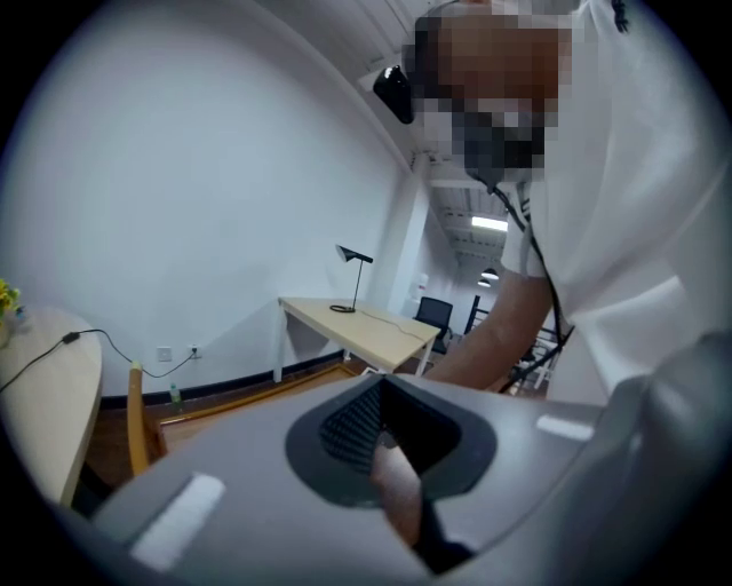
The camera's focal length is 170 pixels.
Tell me how far into the scene the spot at (220, 339) sits, measured from the camera.
=> ~0.86 meters
Tell me how far into the scene the spot at (331, 305) sits, measured from the camera.
=> ~1.33 meters
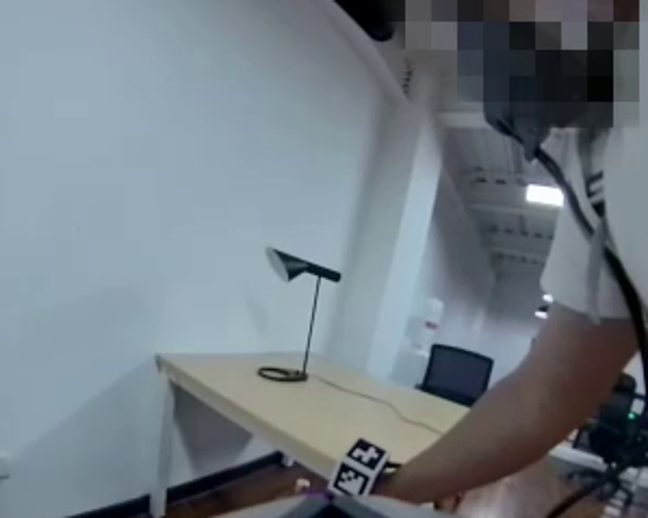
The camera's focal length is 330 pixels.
Tell me how far into the scene the spot at (332, 213) sits, measured from the camera.
=> ~1.85 meters
Tell me how far into the scene the spot at (297, 150) sits, measured from the camera.
=> ~1.57 meters
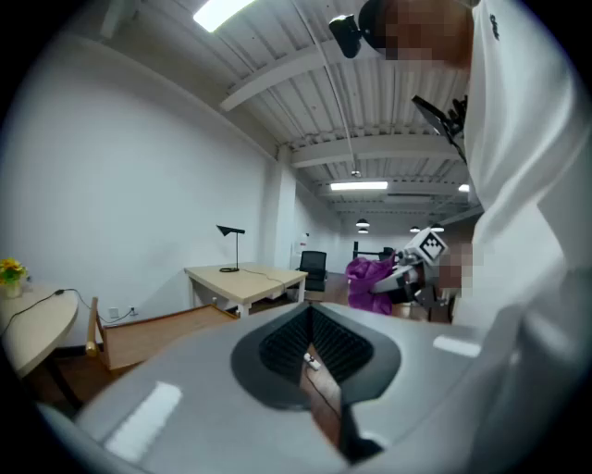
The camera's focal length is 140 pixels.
Tell me how far into the scene the spot at (386, 296) sits, measured from the camera.
=> ~0.24 meters
Tell me how far into the scene the spot at (376, 204) sits, measured from the camera.
=> ~4.64 meters
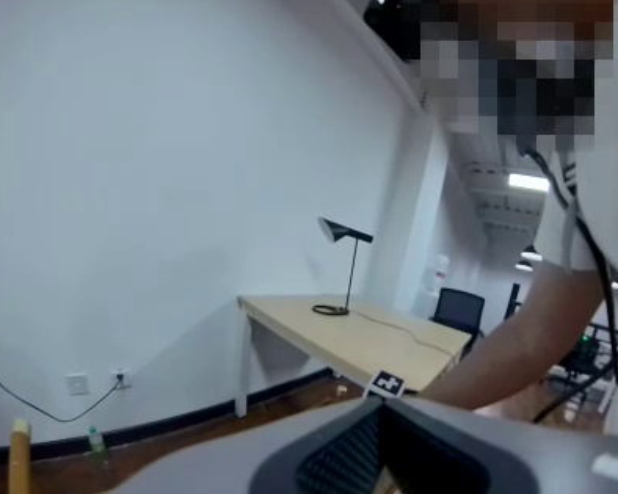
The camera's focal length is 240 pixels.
Tell me how far into the scene the spot at (242, 421) sits, measured from the camera.
=> ~1.13 meters
Tell me how far into the scene the spot at (270, 171) sits, measured from the camera.
=> ~1.21 meters
